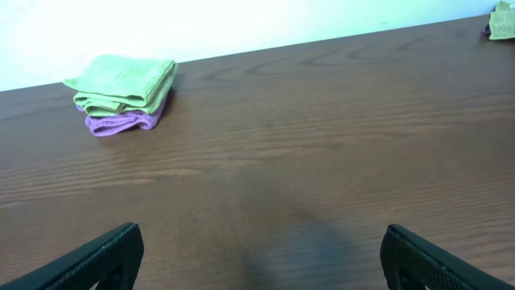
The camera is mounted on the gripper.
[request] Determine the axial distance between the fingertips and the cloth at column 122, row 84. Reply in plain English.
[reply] The forward offset of the cloth at column 122, row 84 from the gripper's fingertips along the gripper's axis is 32.1 centimetres.
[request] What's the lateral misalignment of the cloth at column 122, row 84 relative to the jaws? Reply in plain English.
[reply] Seen from the wrist camera, the cloth at column 122, row 84 is offset from the fingertips by 20.7 centimetres to the left.
